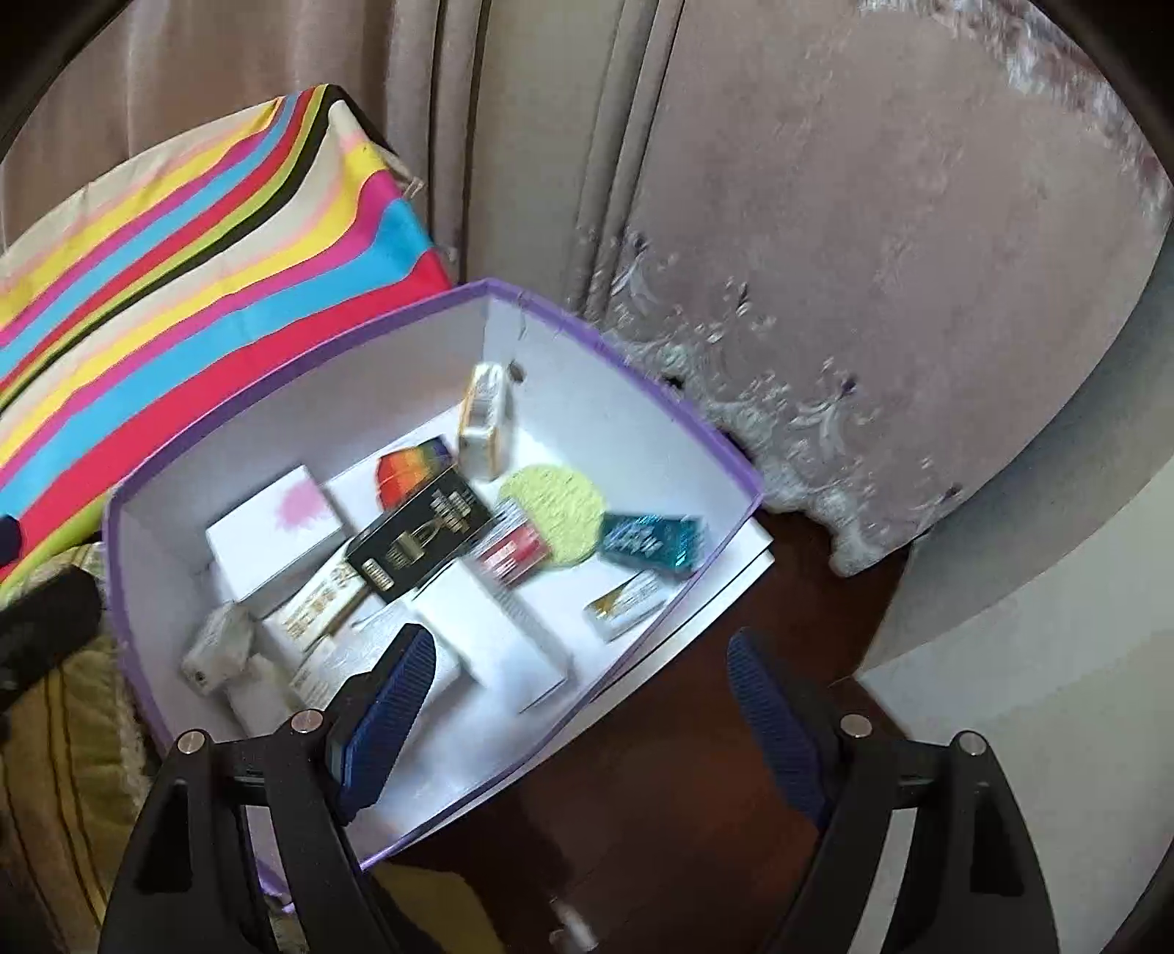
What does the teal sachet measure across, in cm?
3.3 cm
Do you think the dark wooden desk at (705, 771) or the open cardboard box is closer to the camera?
The open cardboard box
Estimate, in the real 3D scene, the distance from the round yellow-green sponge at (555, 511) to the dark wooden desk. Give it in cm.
65.9 cm
